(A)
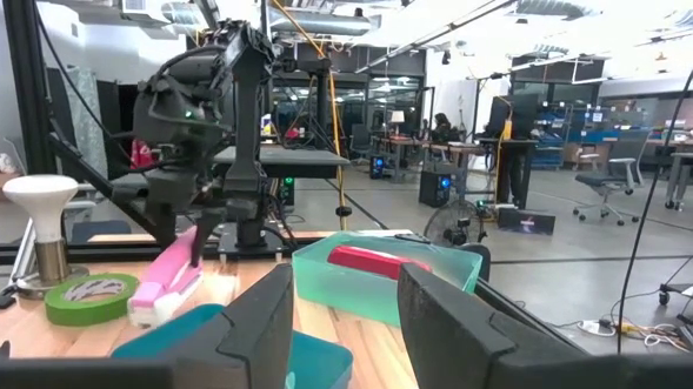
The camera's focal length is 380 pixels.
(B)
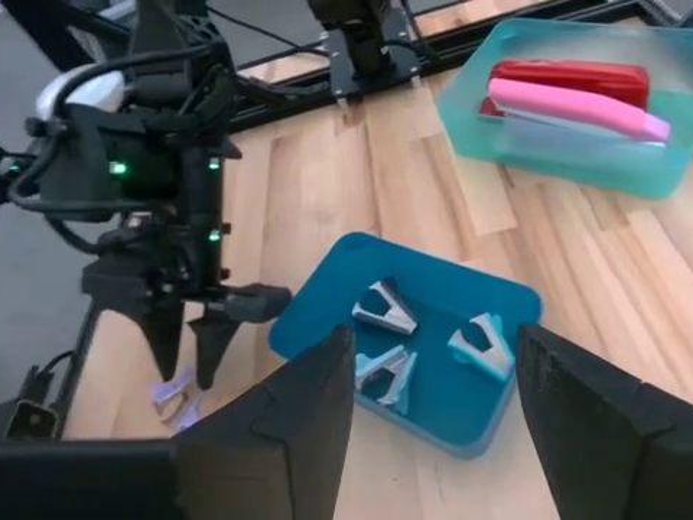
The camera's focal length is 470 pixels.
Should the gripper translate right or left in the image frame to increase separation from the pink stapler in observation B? Left.
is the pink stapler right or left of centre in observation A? Left.
